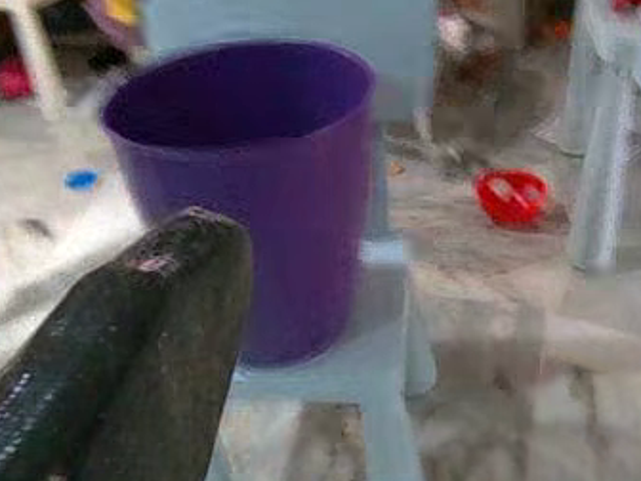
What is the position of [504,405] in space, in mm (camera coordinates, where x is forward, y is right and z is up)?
(1216, 289, -259)

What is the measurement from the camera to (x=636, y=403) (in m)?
1.18

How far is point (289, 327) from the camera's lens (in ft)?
2.90

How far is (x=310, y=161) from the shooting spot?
817 millimetres

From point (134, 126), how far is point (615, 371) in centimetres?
84.5

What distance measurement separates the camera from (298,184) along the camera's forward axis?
2.691ft

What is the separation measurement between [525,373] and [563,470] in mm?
198

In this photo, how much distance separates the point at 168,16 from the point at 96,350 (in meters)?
1.03

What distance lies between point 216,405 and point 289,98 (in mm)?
878

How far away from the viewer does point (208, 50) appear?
3.042 feet

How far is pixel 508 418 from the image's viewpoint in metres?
1.19

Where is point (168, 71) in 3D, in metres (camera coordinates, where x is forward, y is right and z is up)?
(0.913, -0.174, 0.197)

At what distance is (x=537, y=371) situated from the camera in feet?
4.14

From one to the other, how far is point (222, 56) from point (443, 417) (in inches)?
25.49

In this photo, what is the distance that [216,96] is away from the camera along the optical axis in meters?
0.95

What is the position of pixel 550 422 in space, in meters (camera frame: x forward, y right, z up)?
(1.175, 0.351, -0.279)

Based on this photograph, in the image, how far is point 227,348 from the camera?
100 mm

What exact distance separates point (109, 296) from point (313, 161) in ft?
2.45
